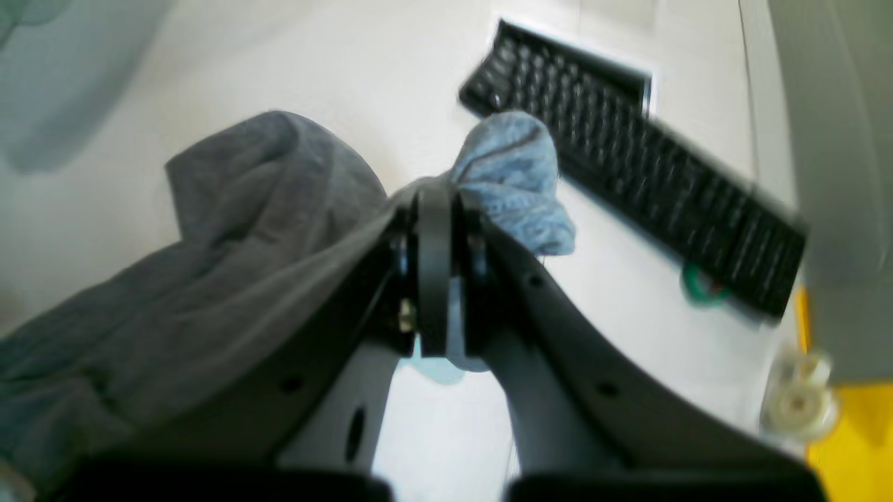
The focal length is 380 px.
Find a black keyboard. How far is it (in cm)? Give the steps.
Pixel: (627, 168)
Edge pixels: (489, 52), (797, 270)
Apparent size = √((797 - 489)² + (270 - 52)²) = 377 px
Physical size ≈ 44.6 cm
Depth = focal length × physical size / apparent size = 380 × 44.6 / 377 = 45.0 cm
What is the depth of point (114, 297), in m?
0.282
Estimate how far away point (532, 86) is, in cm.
45.9
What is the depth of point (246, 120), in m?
0.357
